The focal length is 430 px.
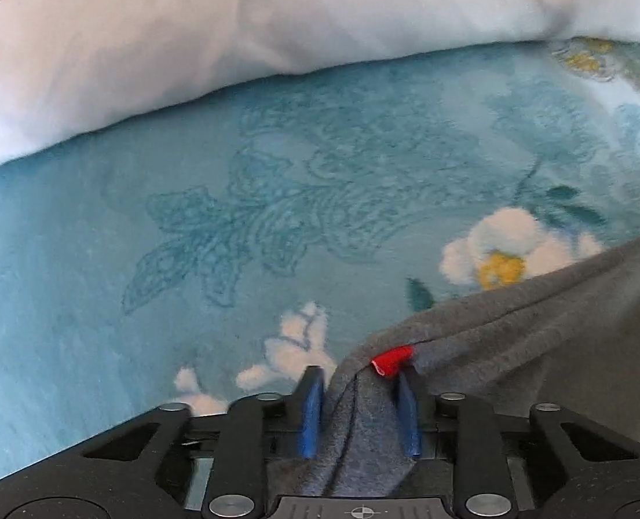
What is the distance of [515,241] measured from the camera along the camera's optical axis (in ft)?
0.658

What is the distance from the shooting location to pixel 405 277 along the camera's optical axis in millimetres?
195

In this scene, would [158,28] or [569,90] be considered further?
[569,90]

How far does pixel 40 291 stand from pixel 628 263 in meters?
0.289

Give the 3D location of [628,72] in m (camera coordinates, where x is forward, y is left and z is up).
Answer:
(0.255, -0.238, 0.153)

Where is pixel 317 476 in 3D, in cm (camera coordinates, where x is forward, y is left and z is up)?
(14.0, 0.2, -7.6)

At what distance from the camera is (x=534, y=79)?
0.243 meters

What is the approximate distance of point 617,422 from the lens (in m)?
0.150

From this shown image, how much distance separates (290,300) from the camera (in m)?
0.191

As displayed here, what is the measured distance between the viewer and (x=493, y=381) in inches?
5.92

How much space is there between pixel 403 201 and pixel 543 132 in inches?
4.13

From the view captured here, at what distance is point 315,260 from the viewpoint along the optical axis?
0.198 meters

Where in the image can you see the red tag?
(393, 359)

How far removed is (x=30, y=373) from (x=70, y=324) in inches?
1.34

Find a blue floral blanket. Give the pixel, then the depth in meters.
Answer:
[77, 300], 0.189 meters

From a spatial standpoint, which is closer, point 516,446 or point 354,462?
point 516,446

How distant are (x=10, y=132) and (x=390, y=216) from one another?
0.730ft

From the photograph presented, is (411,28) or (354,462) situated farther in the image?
(411,28)

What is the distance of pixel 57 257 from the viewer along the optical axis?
0.196 meters
